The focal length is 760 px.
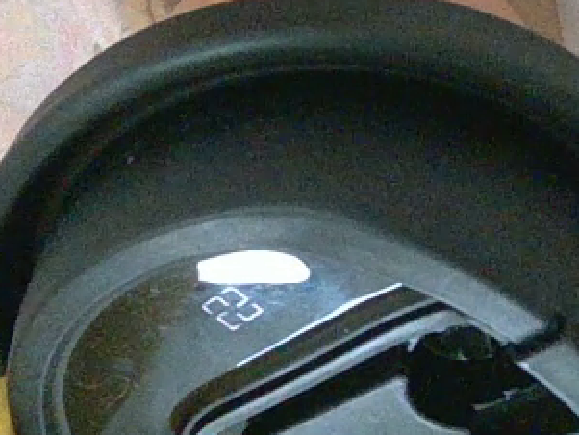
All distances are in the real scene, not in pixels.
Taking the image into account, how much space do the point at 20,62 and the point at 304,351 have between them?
112 mm

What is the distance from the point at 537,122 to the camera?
0.248 feet

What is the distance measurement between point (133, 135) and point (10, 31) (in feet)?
0.315

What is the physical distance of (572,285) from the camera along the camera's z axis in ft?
0.229

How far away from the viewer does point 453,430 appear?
0.080 meters

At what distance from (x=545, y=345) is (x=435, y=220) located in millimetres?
15

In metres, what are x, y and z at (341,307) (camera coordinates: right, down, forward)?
(0.005, 0.008, 0.072)

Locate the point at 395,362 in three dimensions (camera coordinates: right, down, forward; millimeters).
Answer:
(10, 14, 75)

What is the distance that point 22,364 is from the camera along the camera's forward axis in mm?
78

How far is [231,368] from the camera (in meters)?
0.078

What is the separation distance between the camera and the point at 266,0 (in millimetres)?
73

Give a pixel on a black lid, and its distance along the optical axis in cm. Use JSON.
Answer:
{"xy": [345, 353], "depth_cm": 7.4}

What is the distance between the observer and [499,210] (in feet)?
0.228

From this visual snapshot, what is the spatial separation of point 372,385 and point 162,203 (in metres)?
0.028

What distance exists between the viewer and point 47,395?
3.18 inches
